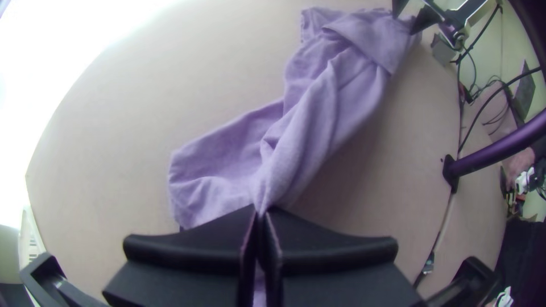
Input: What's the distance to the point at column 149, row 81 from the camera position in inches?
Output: 10.4 in.
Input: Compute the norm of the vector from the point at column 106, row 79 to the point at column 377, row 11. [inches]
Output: 22.4 in.
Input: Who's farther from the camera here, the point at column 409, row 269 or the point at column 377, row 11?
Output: The point at column 377, row 11.
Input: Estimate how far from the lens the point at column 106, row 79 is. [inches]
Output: 10.9 in.
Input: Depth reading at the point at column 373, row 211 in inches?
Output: 7.9 in.
